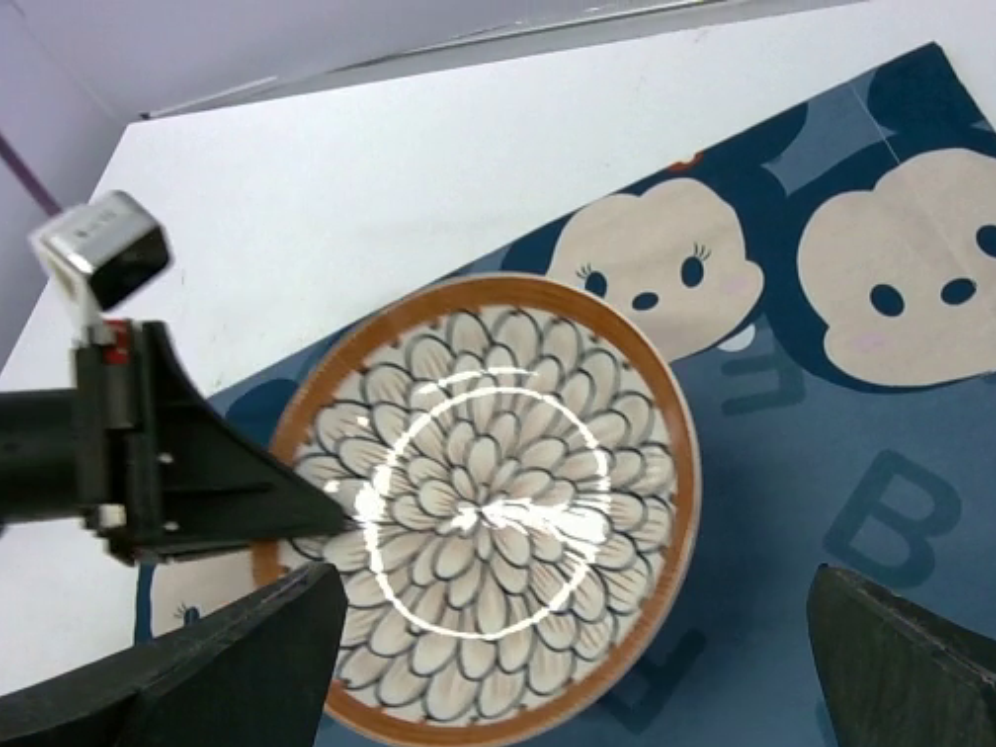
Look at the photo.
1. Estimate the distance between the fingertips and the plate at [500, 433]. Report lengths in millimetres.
217 mm
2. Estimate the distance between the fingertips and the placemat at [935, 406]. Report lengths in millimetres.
271 mm
